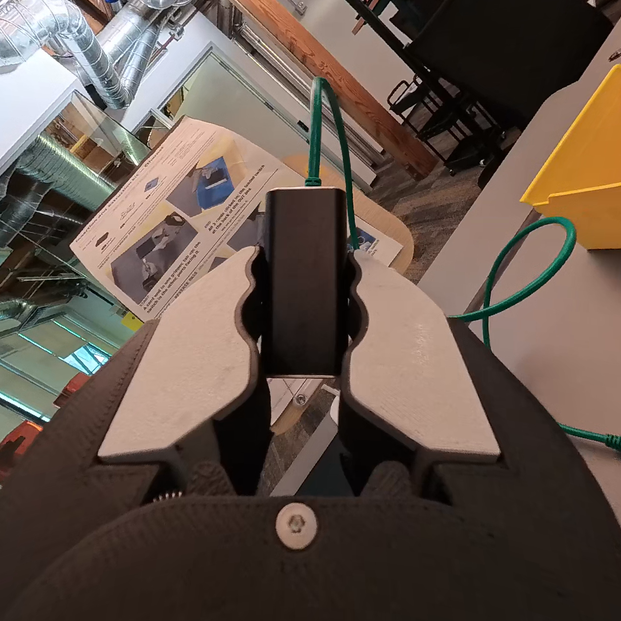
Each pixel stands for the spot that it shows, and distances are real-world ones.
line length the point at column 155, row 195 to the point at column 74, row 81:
2.55 metres.
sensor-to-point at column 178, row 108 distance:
3.81 metres.
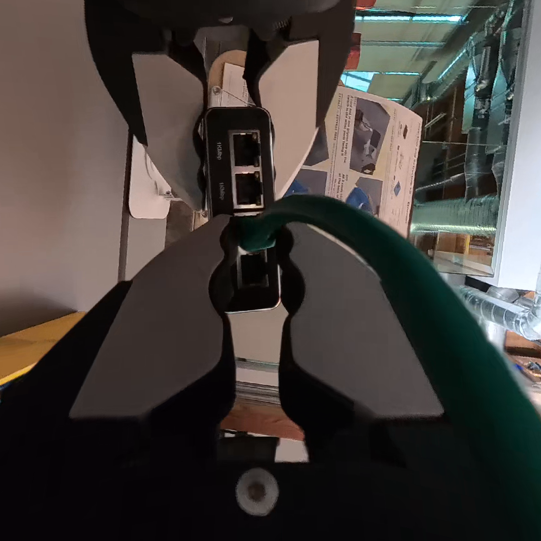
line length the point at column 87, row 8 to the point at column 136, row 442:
0.13 metres.
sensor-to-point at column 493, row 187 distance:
4.09 metres.
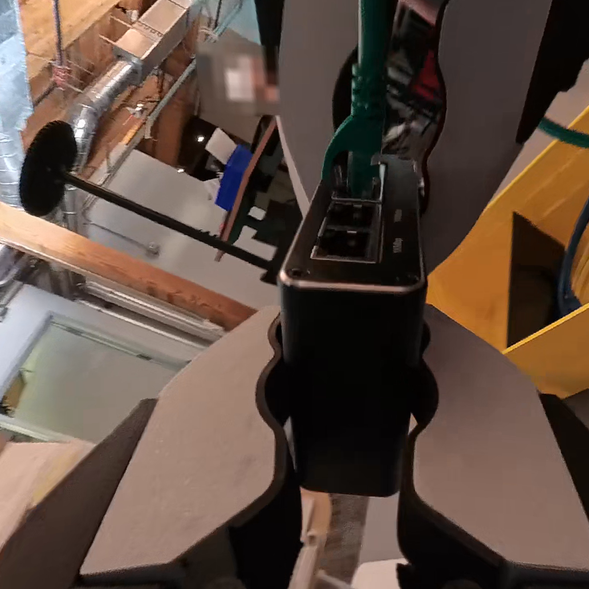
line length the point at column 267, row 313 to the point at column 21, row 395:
4.67 metres.
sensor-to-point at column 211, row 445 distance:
0.08 metres.
